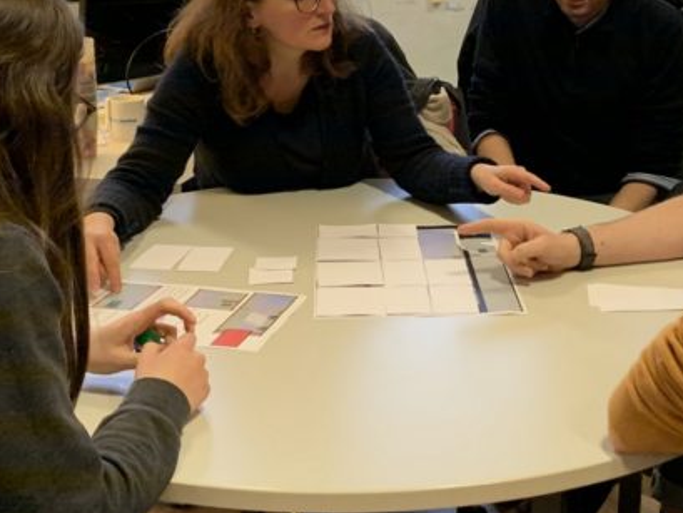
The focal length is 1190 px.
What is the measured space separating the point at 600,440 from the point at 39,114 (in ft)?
2.15

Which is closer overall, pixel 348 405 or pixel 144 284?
pixel 348 405

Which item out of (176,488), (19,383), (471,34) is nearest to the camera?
(19,383)

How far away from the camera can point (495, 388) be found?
4.50ft

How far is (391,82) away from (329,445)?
42.3 inches

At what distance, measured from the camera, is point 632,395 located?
4.00 ft

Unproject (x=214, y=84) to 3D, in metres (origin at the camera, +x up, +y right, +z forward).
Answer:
(0.30, -0.22, 2.10)

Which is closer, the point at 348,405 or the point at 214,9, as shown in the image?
the point at 348,405

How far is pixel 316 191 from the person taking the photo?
2.21 metres

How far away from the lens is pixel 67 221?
3.62 feet

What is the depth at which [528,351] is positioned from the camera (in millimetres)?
1469

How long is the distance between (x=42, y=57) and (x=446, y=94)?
1.96 meters

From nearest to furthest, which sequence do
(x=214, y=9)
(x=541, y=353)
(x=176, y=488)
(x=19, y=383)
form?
(x=19, y=383)
(x=176, y=488)
(x=541, y=353)
(x=214, y=9)

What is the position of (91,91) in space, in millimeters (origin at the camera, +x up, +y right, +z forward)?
(336, -503, 2455)

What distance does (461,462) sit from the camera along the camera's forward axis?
48.1 inches

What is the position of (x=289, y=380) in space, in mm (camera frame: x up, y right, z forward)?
(-143, -58, 1416)

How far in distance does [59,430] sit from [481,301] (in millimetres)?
760

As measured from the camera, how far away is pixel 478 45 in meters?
2.83

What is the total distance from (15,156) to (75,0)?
2.03 metres

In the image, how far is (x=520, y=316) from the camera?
5.18 feet

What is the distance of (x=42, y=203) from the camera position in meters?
1.06

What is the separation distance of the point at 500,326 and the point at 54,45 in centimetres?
72

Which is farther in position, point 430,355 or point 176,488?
point 430,355
